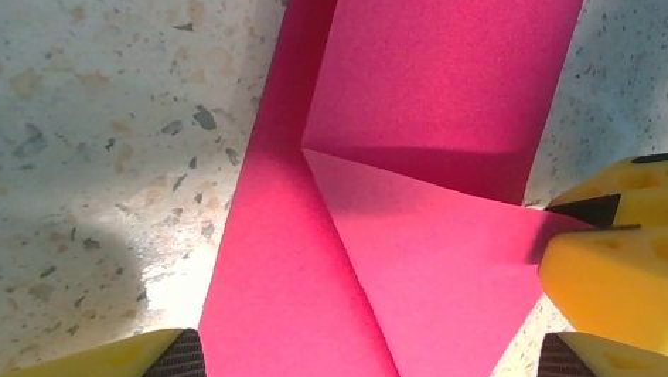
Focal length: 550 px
How far are the tips of the gripper jaws from the creased magenta-pink paper sheet @ <372, 291>? Roughly is fine.
4 centimeters
